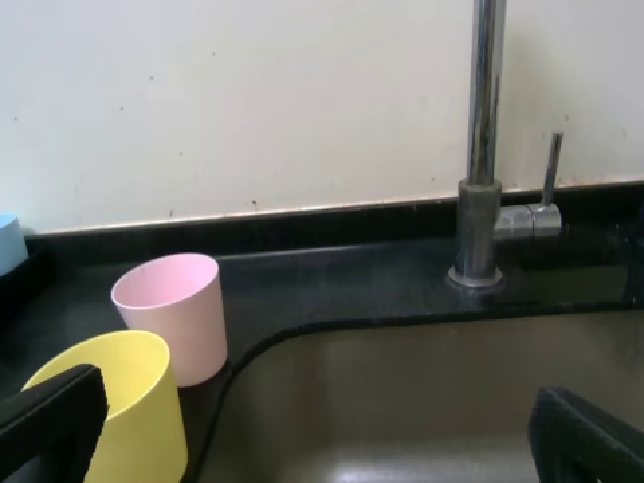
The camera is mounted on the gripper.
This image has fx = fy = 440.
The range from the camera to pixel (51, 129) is 19in.
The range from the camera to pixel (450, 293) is 16in.
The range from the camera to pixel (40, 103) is 18in.
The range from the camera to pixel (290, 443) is 17in.
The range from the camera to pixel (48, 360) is 15in.
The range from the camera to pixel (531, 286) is 16in.
